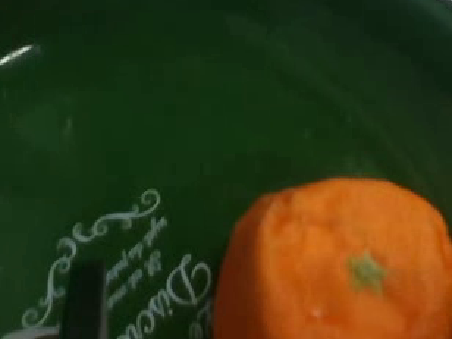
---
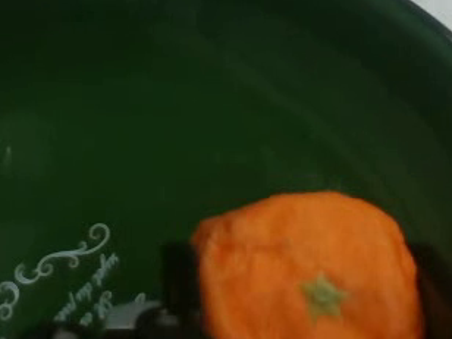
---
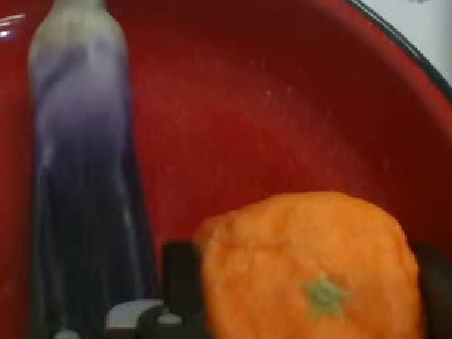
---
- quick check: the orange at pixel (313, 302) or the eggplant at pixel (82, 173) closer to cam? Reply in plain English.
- Of the orange at pixel (313, 302) and the eggplant at pixel (82, 173), nearest the camera position is the orange.
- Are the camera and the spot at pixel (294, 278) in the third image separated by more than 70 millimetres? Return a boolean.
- true
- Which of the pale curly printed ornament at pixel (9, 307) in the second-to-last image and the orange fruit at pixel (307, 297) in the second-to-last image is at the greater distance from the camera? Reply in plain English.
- When the pale curly printed ornament at pixel (9, 307) in the second-to-last image and the orange fruit at pixel (307, 297) in the second-to-last image are compared by camera distance, the farther is the pale curly printed ornament.
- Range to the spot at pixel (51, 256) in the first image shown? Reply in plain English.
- The depth of the spot at pixel (51, 256) in the first image shown is 249 millimetres.
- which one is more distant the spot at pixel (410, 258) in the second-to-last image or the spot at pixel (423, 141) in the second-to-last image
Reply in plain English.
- Comparing how far the spot at pixel (410, 258) in the second-to-last image and the spot at pixel (423, 141) in the second-to-last image are from the camera, the farther is the spot at pixel (423, 141) in the second-to-last image.
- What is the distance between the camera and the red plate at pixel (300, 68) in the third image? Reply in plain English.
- The camera is separated from the red plate at pixel (300, 68) in the third image by 260 millimetres.
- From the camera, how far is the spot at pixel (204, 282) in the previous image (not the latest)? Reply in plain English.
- From where the picture was taken, the spot at pixel (204, 282) in the previous image (not the latest) is about 166 millimetres away.
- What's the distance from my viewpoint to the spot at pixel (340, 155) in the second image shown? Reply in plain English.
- The spot at pixel (340, 155) in the second image shown appears at a camera distance of 238 millimetres.
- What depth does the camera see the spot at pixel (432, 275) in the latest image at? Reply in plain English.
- Relative to the camera, the spot at pixel (432, 275) in the latest image sits at a depth of 168 millimetres.
